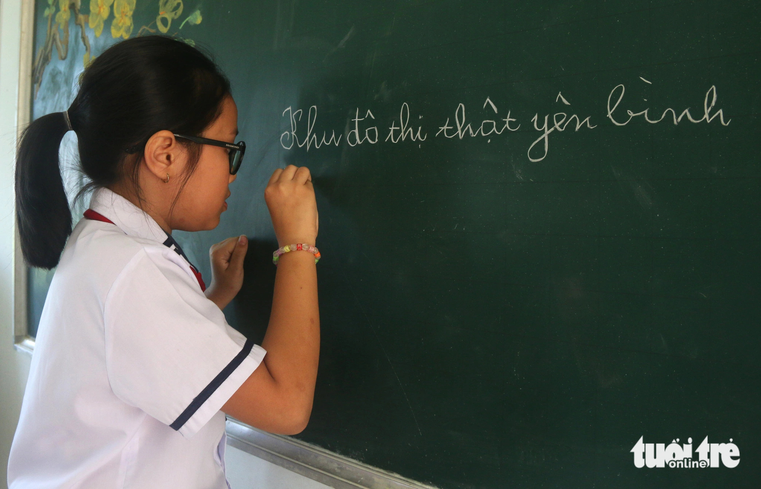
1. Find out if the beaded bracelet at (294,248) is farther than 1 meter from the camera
No.
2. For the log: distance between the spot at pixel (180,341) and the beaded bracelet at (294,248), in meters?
Approx. 0.195 meters.
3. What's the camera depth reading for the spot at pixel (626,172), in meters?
Approx. 0.595 meters.
